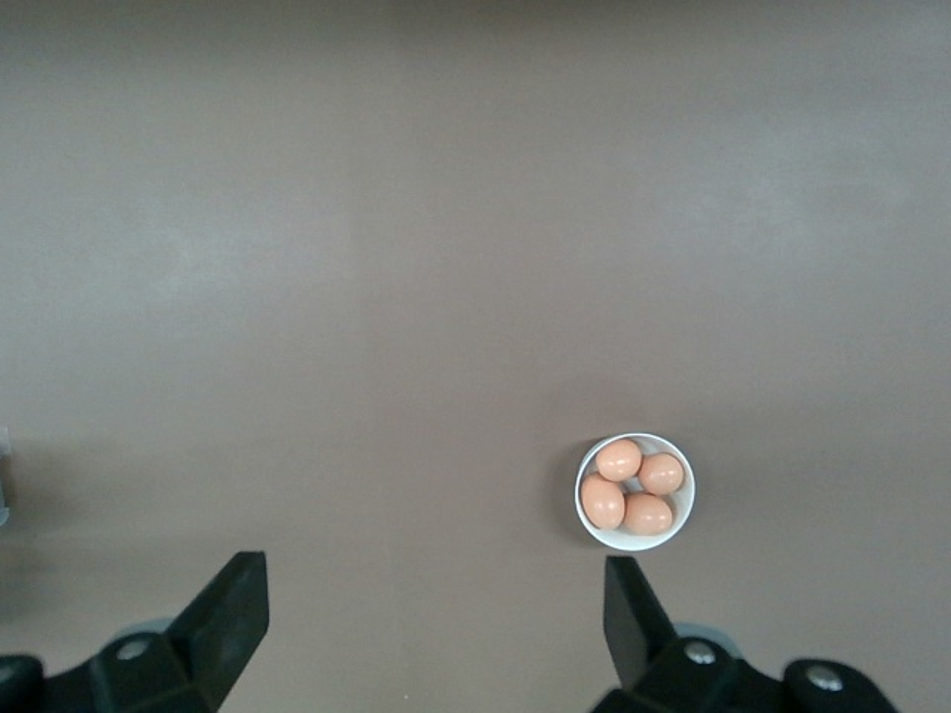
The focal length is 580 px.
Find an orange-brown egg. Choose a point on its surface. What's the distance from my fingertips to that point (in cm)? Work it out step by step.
Where the fingertips would meet: pixel (441, 568), depth ≈ 16.4 cm
Orange-brown egg: pixel (602, 498), depth ≈ 55.8 cm
Ahead = object depth - fingertip depth = 55.8 - 16.4 = 39.4 cm
Right of the fingertips ≈ 13.1 cm
Down from the fingertips ≈ 7.6 cm
Total distance = sqrt(ahead^2 + right^2 + down^2) = sqrt(39.4^2 + 13.1^2 + 7.6^2) = 42.2 cm
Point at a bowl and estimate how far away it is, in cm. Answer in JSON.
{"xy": [618, 538], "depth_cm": 56.4}
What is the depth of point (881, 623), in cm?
62.2
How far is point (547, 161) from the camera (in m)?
0.575
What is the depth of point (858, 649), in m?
0.623
